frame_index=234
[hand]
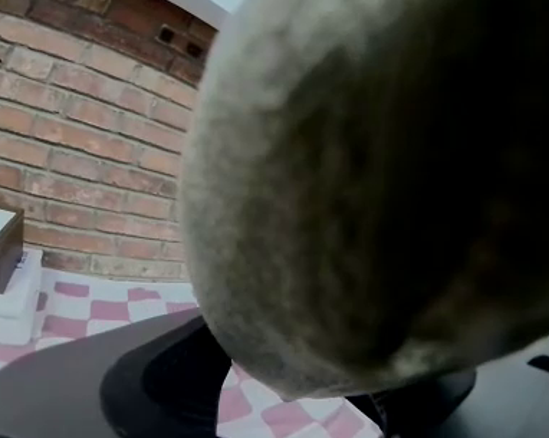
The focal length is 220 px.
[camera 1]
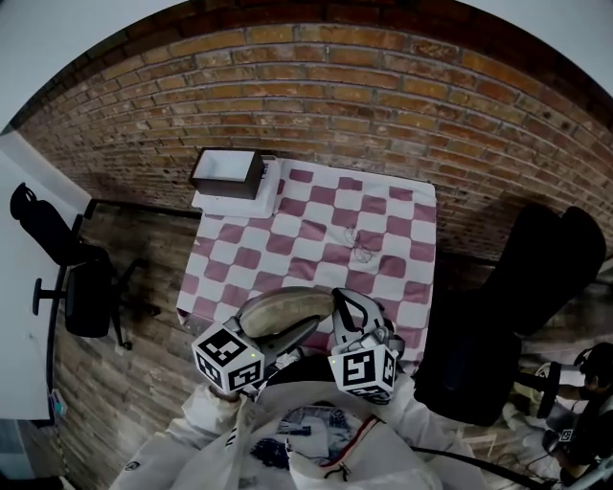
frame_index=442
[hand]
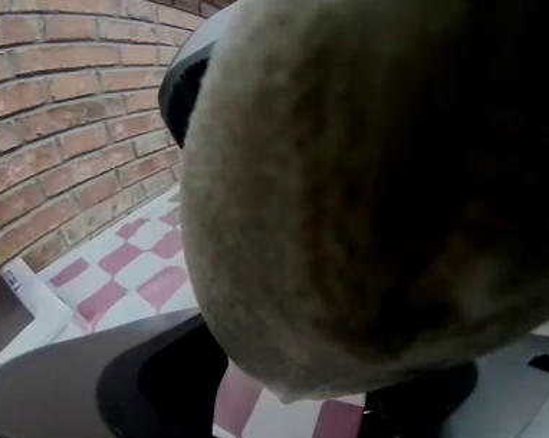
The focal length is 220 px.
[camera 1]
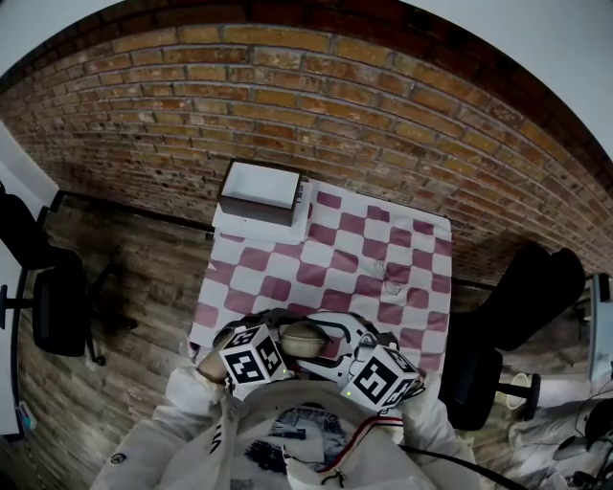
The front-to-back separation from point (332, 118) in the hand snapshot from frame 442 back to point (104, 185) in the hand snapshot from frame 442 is 399 mm.
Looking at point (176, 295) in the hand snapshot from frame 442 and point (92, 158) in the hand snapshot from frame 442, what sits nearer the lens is point (176, 295) in the hand snapshot from frame 442.
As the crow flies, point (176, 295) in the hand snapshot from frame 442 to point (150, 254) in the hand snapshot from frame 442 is 125 mm.
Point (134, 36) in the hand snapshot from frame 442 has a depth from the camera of 367 mm.
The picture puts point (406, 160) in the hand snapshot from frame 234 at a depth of 42 mm.
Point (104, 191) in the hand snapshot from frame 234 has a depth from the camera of 435 mm.
